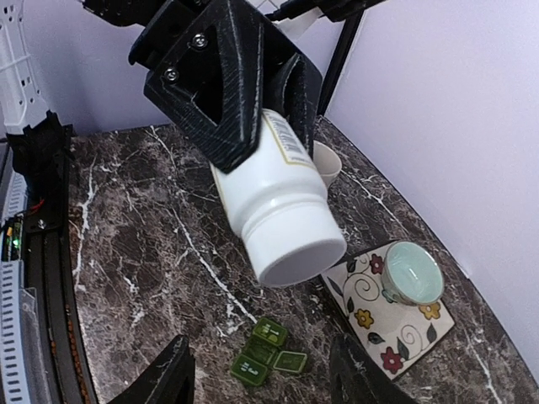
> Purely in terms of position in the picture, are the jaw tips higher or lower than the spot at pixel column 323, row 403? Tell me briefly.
In the picture, the jaw tips appear higher than the spot at pixel column 323, row 403.
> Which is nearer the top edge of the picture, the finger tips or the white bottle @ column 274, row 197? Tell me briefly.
The white bottle @ column 274, row 197 is nearer the top of the picture than the finger tips.
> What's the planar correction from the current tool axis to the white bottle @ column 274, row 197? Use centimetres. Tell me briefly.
Move the gripper 0.3 cm right and 5.4 cm up.
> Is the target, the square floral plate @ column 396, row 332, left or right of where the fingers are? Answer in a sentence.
For alignment with the square floral plate @ column 396, row 332, the direction of travel is right.
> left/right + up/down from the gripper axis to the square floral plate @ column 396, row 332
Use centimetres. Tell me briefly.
Move 20.9 cm right and 26.3 cm down.
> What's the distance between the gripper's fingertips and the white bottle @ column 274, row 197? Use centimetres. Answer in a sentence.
The white bottle @ column 274, row 197 lies roughly 5.5 cm from the fingertips.
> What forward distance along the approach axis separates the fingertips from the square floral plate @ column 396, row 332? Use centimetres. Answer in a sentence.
The remaining forward travel before the fingers are even with the square floral plate @ column 396, row 332 is 20.0 cm.
